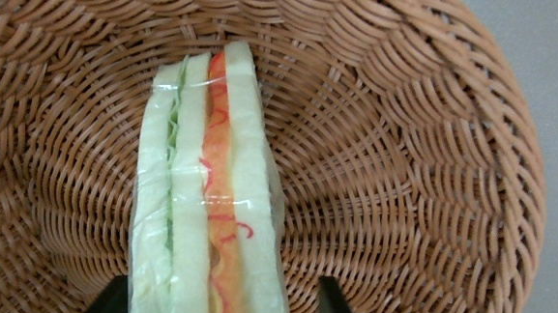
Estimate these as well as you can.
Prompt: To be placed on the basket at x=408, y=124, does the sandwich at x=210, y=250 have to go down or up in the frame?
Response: up

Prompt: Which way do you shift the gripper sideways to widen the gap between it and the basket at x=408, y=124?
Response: left

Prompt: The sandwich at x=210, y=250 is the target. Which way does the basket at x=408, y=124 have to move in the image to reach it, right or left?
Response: left

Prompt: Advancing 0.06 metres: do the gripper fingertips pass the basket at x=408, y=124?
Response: Yep

